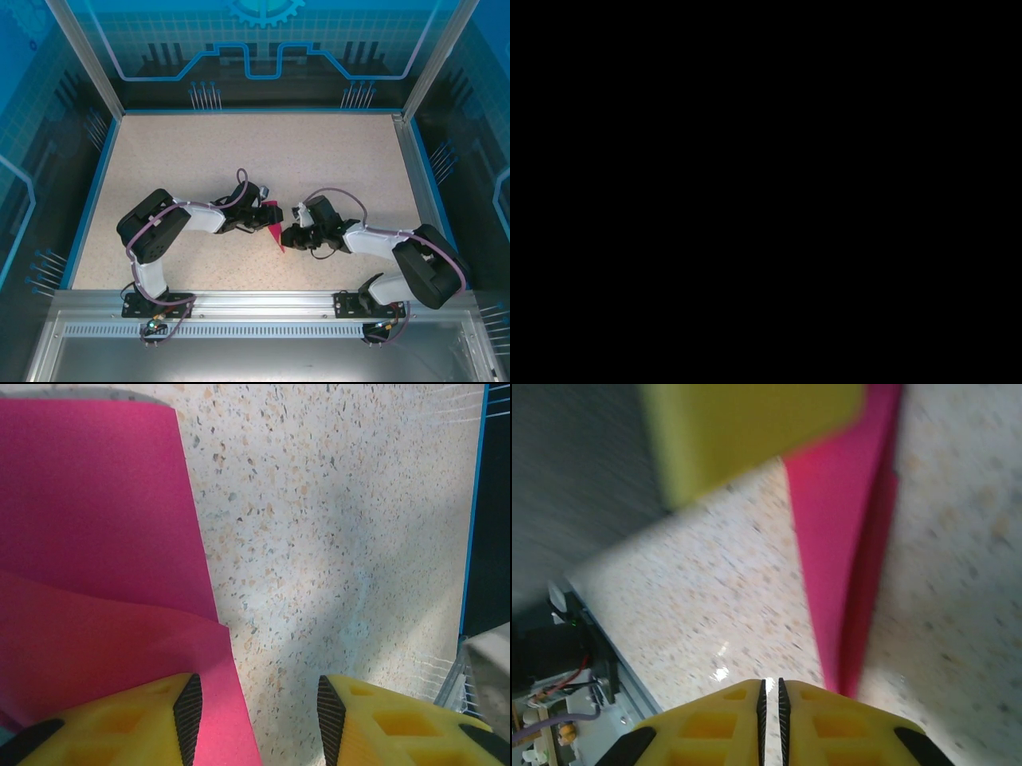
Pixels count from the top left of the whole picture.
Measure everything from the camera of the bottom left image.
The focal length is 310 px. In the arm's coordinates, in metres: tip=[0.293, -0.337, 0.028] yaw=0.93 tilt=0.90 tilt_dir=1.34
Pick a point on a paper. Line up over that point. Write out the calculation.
Paper: at (95, 543)
Going straight down, the gripper lands at: (221, 671)
Error right in the image ≈ -0.037 m
Error up in the image ≈ 0.045 m
Image right, in the arm's axes = (cos(yaw), sin(yaw)) = (cos(0.93), sin(0.93)) = (0.598, 0.802)
Image up, in the arm's axes = (-sin(yaw), cos(yaw)) = (-0.802, 0.598)
Move = error right · image right + error up · image up = -0.037 · (0.598, 0.802) + 0.045 · (-0.802, 0.598) = (-0.058, -0.003) m
Target = tip + move = (0.293, -0.337) + (-0.058, -0.003) = (0.235, -0.340) m
Distance to move = √((-0.058)² + (-0.003)²) = 0.058 m
Lined up to begin with (within 0.02 m)? 0.058 ≥ 0.02, so no
